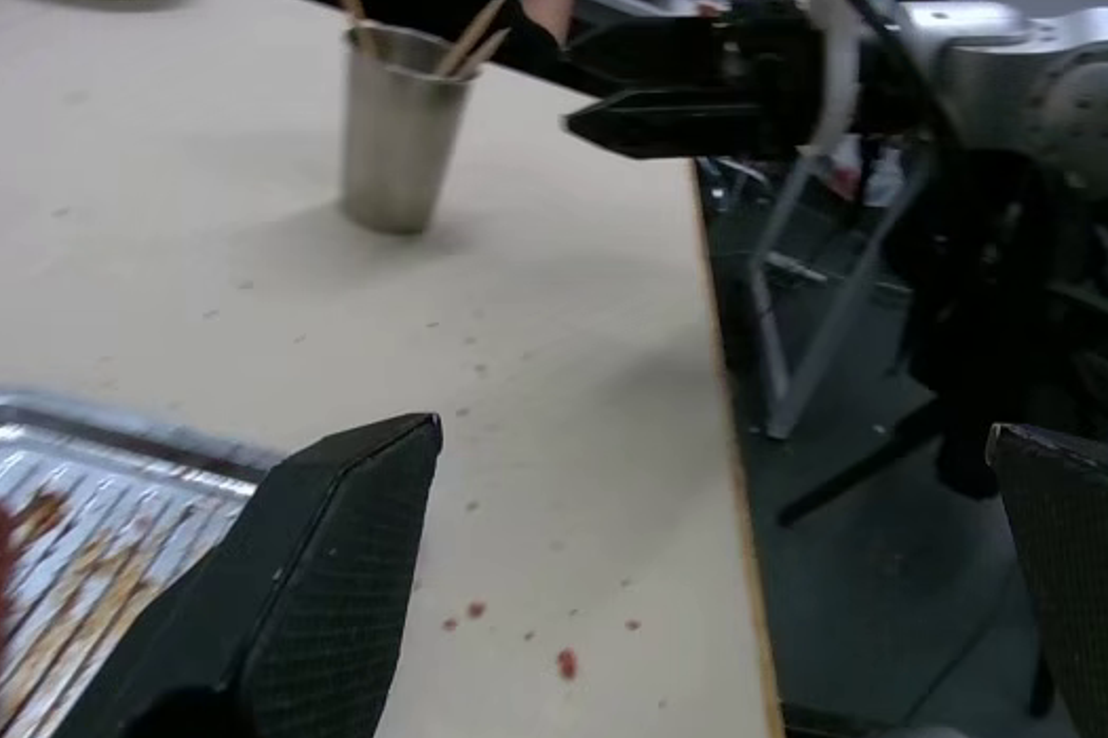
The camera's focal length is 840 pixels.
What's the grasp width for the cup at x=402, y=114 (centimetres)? About 5.2 centimetres
